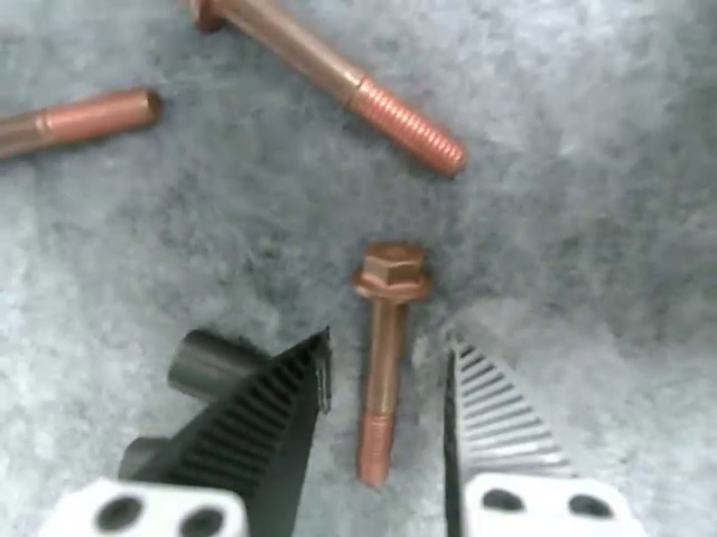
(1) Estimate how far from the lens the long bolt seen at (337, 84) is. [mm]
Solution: 116 millimetres
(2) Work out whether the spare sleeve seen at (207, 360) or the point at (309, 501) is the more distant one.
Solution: the point at (309, 501)
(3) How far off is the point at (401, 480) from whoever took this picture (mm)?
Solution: 156 millimetres
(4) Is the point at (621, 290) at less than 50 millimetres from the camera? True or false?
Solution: false
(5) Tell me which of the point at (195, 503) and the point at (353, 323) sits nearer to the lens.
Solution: the point at (195, 503)
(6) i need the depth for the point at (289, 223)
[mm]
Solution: 136 millimetres
